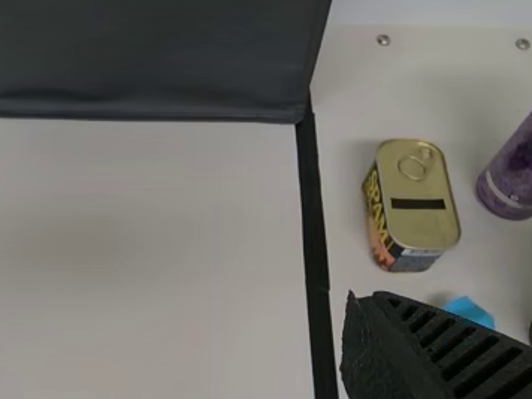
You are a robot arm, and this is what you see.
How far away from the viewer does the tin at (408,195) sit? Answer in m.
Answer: 0.459
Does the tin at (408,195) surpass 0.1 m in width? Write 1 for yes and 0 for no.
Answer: 0
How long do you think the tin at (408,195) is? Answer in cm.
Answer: 11.0
